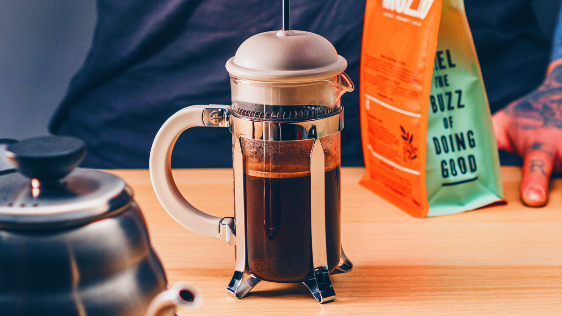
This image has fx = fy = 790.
The chrome metal frame is roughly 69 millimeters across.
The brewed coffee measures 70 millimeters across.
The straight-line distance between the chrome leg seen at (318, 229) and the brewed coffee seen at (286, 223) is 21 millimeters.
Judging from the image, the chrome leg seen at (318, 229) is about 104 millimeters long.
The longest measurement of the chrome metal frame is around 120 millimeters.
